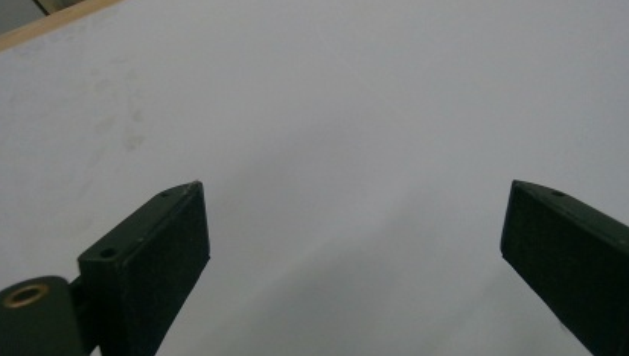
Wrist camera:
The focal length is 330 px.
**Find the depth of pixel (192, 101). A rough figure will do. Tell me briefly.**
Roughly 21 centimetres.

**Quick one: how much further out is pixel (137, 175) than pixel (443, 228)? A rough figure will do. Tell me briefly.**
Close to 4 centimetres.

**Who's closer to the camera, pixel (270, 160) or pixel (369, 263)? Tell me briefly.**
Pixel (369, 263) is in front.

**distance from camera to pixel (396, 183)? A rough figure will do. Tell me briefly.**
Looks like 16 centimetres.

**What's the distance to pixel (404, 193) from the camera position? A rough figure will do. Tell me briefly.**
15 centimetres from the camera.

